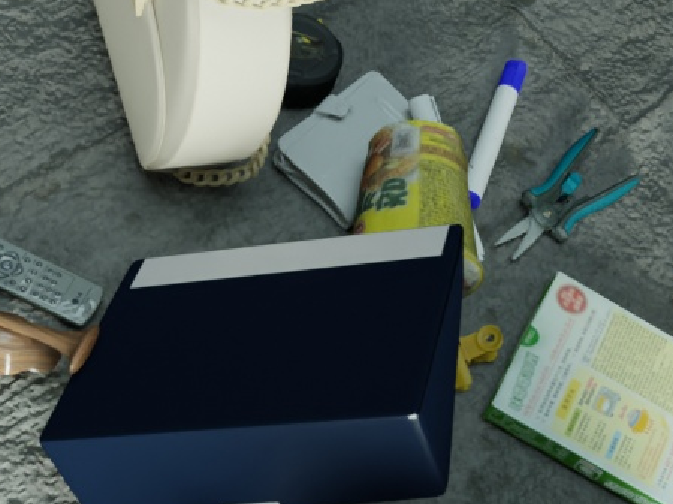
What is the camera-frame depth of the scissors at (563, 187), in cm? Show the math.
Edge pixels: (493, 244), (639, 177)
Physical size across the line of sight: about 12.5 cm
Apparent size = sqrt((639 - 493)^2 + (244 - 177)^2) = 161 px
Focal length: about 1370 px
Depth = focal length * physical size / apparent size = 1370 * 12.5 / 161 = 106.4 cm
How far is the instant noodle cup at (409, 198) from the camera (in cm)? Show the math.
Edge pixels: (386, 126), (469, 293)
Physical size across the line of sight: about 13.0 cm
Apparent size = sqrt((469 - 386)^2 + (293 - 126)^2) = 186 px
Depth = focal length * physical size / apparent size = 1370 * 13.0 / 186 = 95.8 cm
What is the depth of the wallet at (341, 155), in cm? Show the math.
Edge pixels: (398, 91), (304, 194)
Physical size across the line of sight: about 10.4 cm
Apparent size = sqrt((398 - 304)^2 + (194 - 91)^2) = 139 px
Depth = focal length * physical size / apparent size = 1370 * 10.4 / 139 = 102.5 cm
